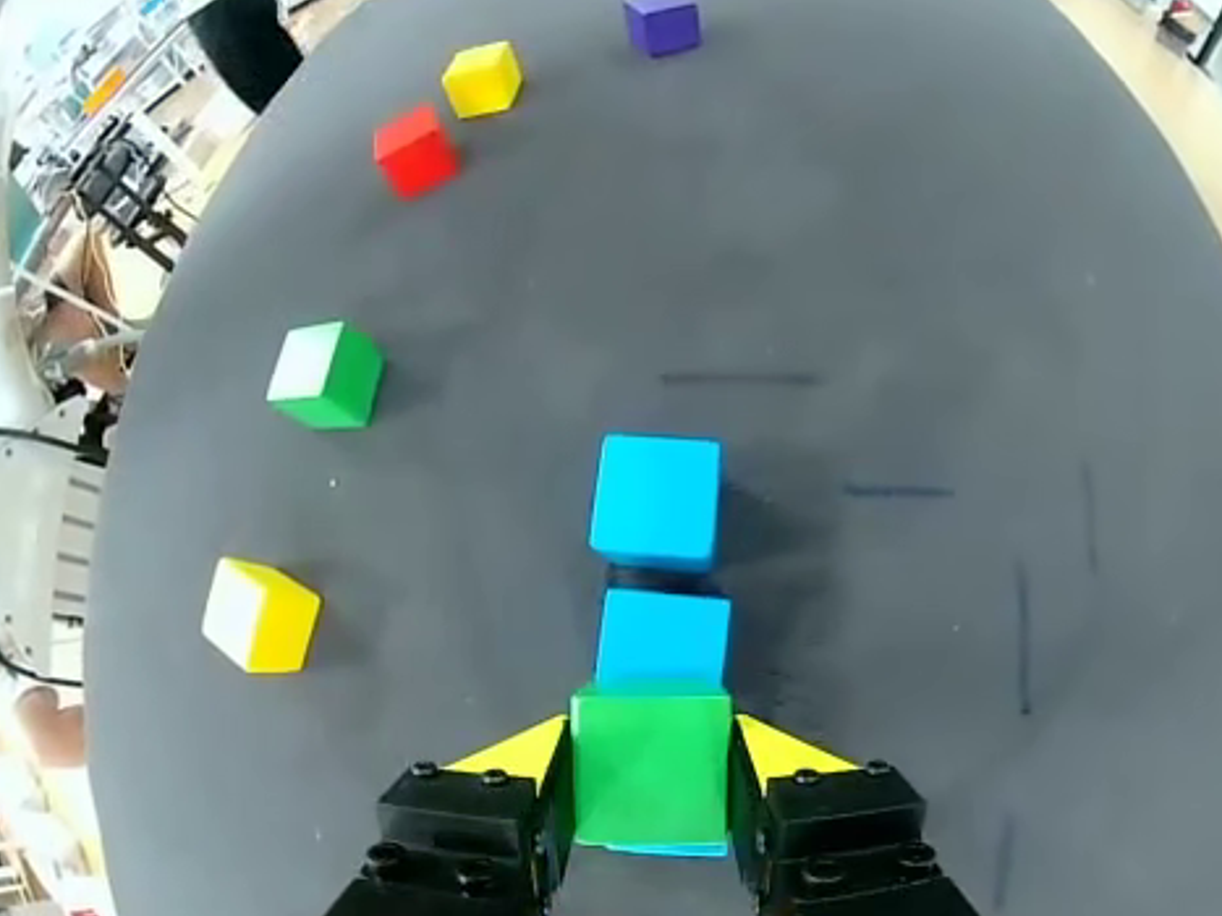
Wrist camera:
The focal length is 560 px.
Input: Assuming the camera doesn't move, which way should the green cube located at [325, 383] be pushed sideways so it sits in the horizontal centre of the image?
Output: right
Input: Horizontally, relative to the blue cube located at [658, 482], is the green cube located at [325, 383] left or right in the picture?
Output: left
Input: Which side of the blue cube located at [658, 482] is the yellow cube located at [262, 613] on in the image, left or right?
Output: left
Input: Is the blue cube located at [658, 482] over 7cm across? Return a boolean.
Output: false
Input: To head to the green cube located at [325, 383], should the yellow cube located at [262, 613] move down or up in the image?
Output: up
